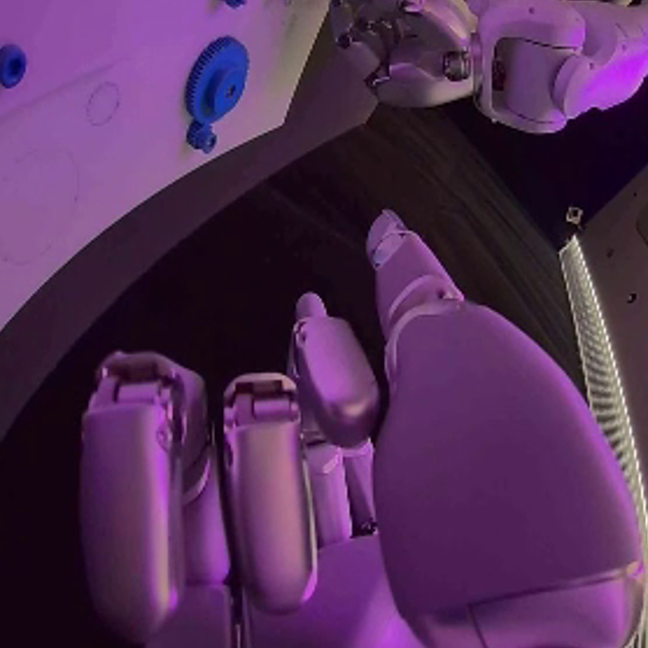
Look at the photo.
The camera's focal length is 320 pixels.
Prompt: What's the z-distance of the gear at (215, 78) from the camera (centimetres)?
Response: about 21.4 centimetres

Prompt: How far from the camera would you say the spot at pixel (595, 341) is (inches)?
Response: about 58.0 inches

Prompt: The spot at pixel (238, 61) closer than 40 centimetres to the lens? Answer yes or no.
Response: yes

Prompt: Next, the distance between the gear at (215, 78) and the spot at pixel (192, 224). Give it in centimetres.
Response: about 17.3 centimetres

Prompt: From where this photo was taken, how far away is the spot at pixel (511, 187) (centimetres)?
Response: about 233.8 centimetres

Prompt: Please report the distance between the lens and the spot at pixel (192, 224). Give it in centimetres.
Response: about 36.3 centimetres

